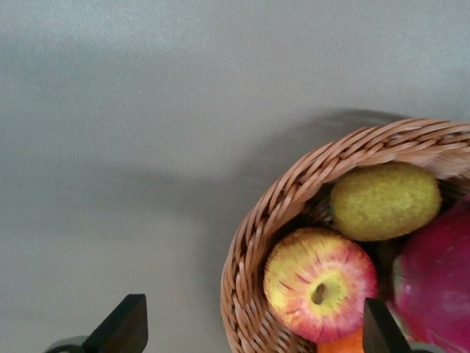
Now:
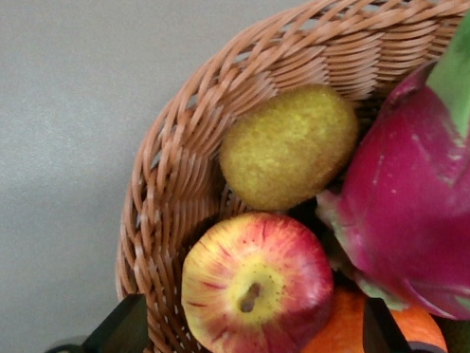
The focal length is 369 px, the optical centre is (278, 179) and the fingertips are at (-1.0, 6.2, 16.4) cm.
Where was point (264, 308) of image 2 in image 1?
[327, 305]
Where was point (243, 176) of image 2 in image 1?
[351, 215]
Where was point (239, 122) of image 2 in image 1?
[364, 177]
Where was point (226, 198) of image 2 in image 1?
[318, 209]
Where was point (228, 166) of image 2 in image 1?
[344, 203]
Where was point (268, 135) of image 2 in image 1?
[383, 198]
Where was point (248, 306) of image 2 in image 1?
[317, 300]
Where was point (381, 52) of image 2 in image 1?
out of view
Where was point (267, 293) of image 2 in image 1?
[330, 295]
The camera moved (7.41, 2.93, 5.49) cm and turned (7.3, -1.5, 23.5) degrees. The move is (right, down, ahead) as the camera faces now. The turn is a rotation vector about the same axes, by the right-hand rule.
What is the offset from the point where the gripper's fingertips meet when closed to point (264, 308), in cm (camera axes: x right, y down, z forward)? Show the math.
Match in image 1: (327, 305)
Lens distortion: small
Without the rotation = (327, 305) rotated by (-7.3, 1.5, -23.5) degrees = (398, 325)
Shift in x = 398 − 264 = 134 px
Pixels from centre = 398 − 278 = 120 px
Depth = (focal length × move right − pixels from centre × move ahead) ÷ shift = (369 × 7.41 − 120 × 5.49) ÷ 134 = (2734.29 − 658.8) ÷ 134 = 2075.49 ÷ 134 = 15.5 cm
Right of the camera = (x − centre x) × depth ÷ focal length = (264 − 278) × 15.5 ÷ 369 = -0.6 cm
Down from the camera = (y − centre y) × depth ÷ focal length = (308 − 179) × 15.5 ÷ 369 = 5.4 cm
From the fingertips = (right, down, depth) − fingertips = (-0.6, 5.4, 15.5) − (-1.0, 6.2, 16.4) = (0.4, -0.8, -0.9) cm
Would closing now pinch that exact spot? yes
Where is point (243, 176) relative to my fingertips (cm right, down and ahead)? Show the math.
Match in image 1: (351, 215)
Lens distortion: small
Without the rotation = (351, 215) rotated by (-7.3, 1.5, -23.5) degrees = (380, 227)
Shift in x = 380 − 243 = 137 px
Pixels from centre = 380 − 278 = 102 px
Depth = (focal length × move right − pixels from centre × move ahead) ÷ shift = (369 × 7.41 − 102 × 5.49) ÷ 137 = (2734.29 − 559.98) ÷ 137 = 2174.31 ÷ 137 = 15.9 cm
Right of the camera = (x − centre x) × depth ÷ focal length = (243 − 278) × 15.9 ÷ 369 = -1.5 cm
Down from the camera = (y − centre y) × depth ÷ focal length = (176 − 179) × 15.9 ÷ 369 = -0.1 cm
From the fingertips = (right, down, depth) − fingertips = (-1.5, -0.1, 15.9) − (-1.0, 6.2, 16.4) = (-0.5, -6.3, -0.5) cm
Would closing now pinch that exact spot? no
